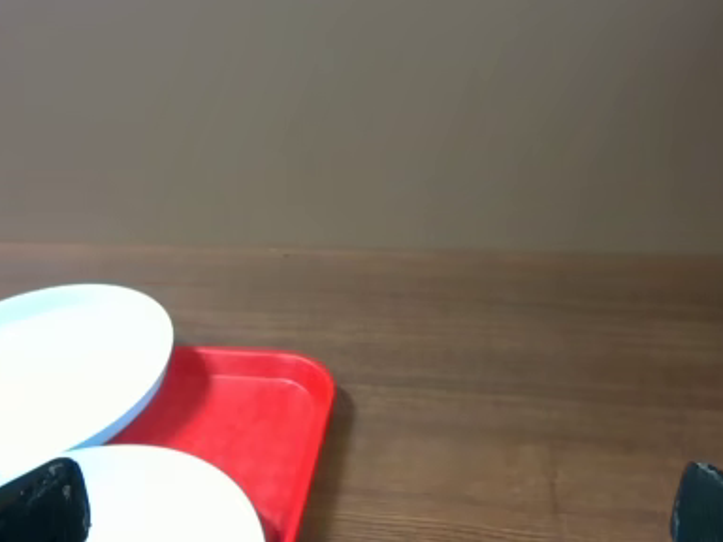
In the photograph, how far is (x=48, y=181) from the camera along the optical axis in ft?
2.11

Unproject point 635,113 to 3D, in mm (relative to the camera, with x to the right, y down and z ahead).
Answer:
(245, -140, 534)

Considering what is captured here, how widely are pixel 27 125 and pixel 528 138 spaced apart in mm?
492

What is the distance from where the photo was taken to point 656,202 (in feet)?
1.86

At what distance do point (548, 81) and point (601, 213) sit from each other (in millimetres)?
139

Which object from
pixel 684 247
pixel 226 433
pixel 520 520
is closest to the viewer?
pixel 520 520

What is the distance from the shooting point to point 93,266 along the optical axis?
2.029 ft

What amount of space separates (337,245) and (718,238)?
1.224 feet

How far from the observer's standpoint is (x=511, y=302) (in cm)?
51.8

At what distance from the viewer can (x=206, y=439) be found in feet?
1.23

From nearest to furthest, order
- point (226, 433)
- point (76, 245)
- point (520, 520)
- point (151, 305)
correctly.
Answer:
1. point (520, 520)
2. point (226, 433)
3. point (151, 305)
4. point (76, 245)

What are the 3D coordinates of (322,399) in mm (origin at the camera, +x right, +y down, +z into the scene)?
(-24, 83, 393)

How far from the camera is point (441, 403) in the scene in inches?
15.80

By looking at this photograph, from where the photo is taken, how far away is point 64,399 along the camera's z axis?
405 millimetres

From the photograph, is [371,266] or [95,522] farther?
[371,266]

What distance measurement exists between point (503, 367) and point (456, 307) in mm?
92

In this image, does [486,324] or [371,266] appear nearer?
[486,324]

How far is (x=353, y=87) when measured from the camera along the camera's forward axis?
0.56 meters

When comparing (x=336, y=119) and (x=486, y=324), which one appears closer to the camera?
(x=486, y=324)

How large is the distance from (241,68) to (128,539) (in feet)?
1.34

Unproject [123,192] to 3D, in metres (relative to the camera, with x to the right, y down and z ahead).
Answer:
(-0.245, -0.081, 0.637)

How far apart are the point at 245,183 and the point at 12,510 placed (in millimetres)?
554

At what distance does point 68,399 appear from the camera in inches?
15.94
